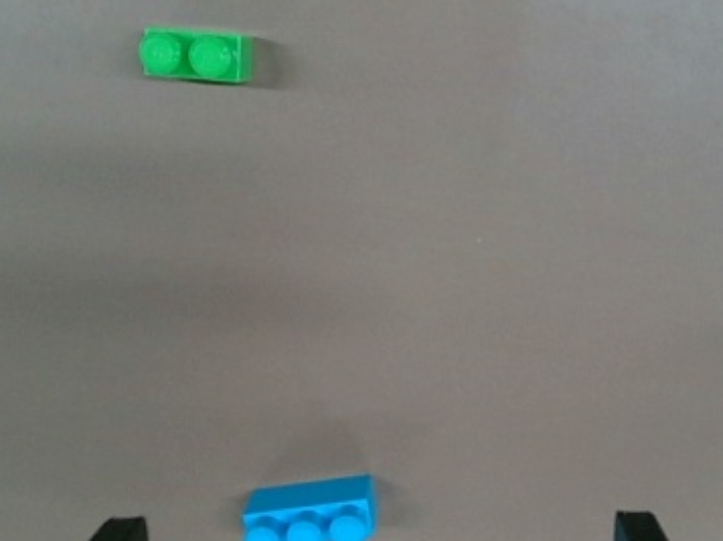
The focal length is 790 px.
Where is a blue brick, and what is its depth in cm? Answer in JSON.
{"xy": [329, 511], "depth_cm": 58.6}
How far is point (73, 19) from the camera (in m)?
0.54
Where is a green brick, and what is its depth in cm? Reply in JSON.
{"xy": [189, 55], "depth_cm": 51.2}
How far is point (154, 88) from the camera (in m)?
0.55
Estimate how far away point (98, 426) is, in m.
0.61
